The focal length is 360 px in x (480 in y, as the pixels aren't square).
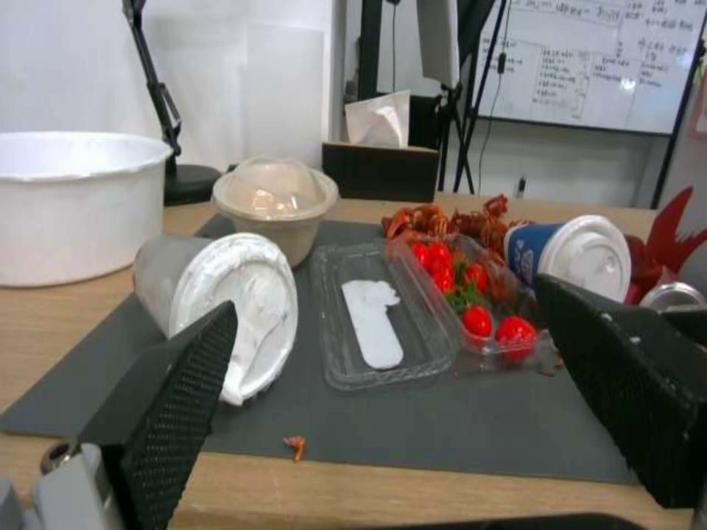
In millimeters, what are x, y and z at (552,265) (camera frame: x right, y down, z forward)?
(185, -2, 329)

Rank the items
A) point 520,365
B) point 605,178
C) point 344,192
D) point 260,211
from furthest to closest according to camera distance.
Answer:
1. point 605,178
2. point 344,192
3. point 260,211
4. point 520,365

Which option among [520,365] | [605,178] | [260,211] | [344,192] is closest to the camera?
[520,365]

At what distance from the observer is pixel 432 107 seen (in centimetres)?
218.1

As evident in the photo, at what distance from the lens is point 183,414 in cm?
8.5

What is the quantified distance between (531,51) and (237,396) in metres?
2.675

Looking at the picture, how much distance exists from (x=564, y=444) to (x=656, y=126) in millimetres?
3154

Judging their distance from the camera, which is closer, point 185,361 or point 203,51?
point 185,361

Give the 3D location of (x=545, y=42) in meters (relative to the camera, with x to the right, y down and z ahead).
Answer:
(1.248, -1.095, 2.296)

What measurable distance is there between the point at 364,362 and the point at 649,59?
303.3cm

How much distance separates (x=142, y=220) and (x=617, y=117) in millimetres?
3034

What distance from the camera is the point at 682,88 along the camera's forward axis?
94.75 inches

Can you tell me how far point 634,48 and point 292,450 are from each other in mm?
3044

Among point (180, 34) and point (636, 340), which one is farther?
point (180, 34)

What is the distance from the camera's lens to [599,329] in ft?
0.284

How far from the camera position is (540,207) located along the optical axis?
74.1 centimetres

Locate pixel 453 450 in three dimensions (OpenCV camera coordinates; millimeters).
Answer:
(63, 86, 224)

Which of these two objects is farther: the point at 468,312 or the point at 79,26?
the point at 79,26

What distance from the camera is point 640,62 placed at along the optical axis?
2344mm

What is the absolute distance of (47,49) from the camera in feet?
2.350

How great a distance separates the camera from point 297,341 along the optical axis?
0.307 meters

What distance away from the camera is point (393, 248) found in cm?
43.2

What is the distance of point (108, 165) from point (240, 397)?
41.8 cm
